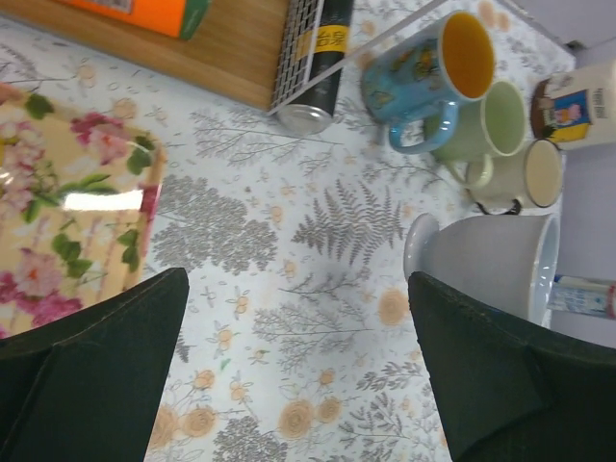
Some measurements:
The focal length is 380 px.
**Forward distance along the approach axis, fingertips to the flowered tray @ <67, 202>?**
124 mm

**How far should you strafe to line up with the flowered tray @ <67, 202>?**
Left: 182 mm

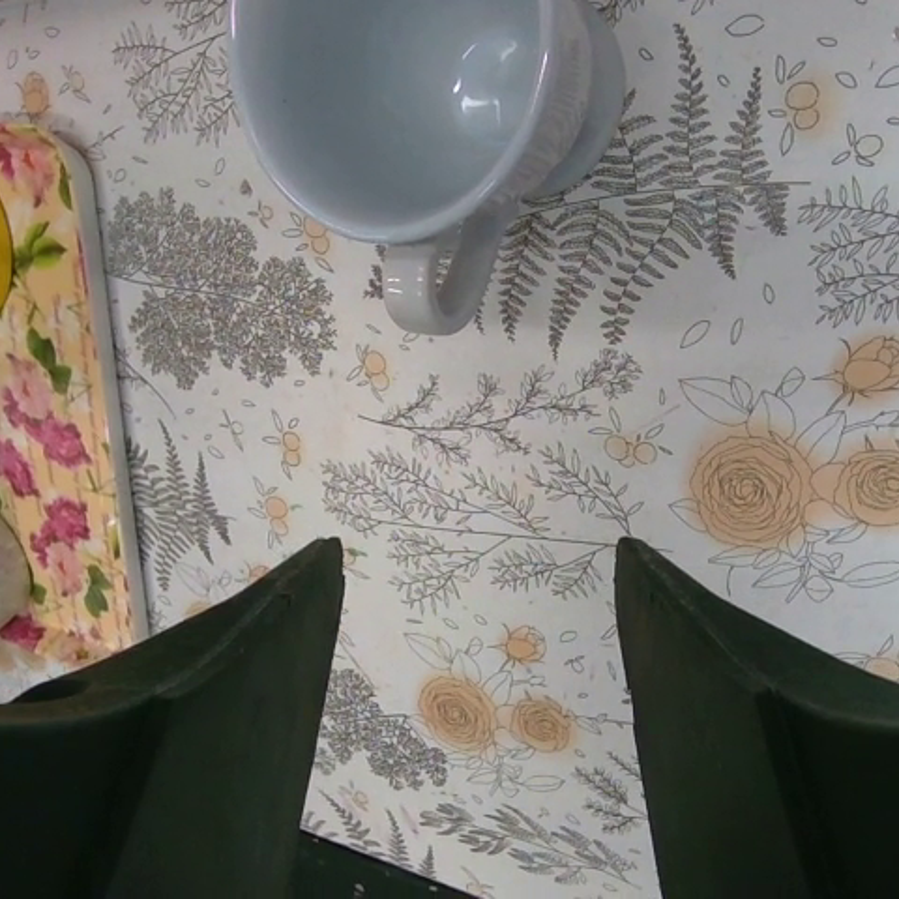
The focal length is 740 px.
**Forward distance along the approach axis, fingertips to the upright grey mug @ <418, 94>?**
156 mm

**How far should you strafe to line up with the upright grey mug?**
Left: 20 mm

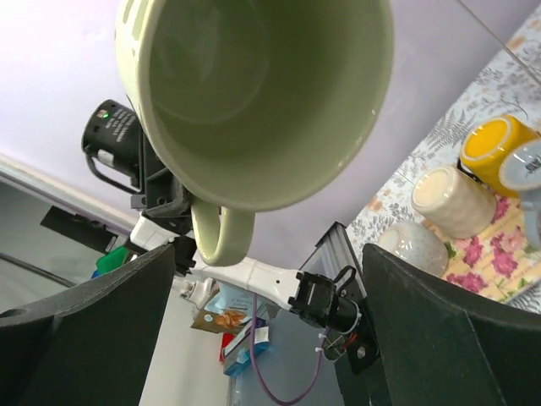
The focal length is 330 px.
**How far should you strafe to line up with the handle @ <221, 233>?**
Left: 18 mm

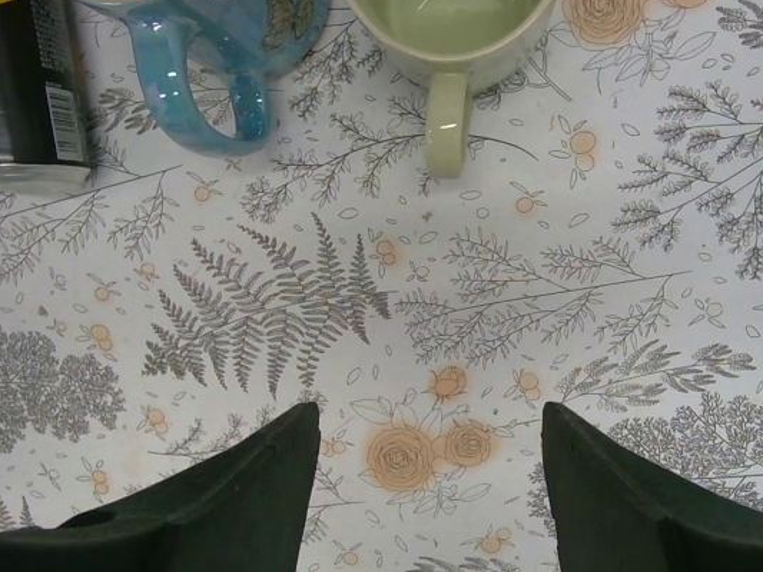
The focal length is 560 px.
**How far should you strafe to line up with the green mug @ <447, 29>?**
Right: 7 mm

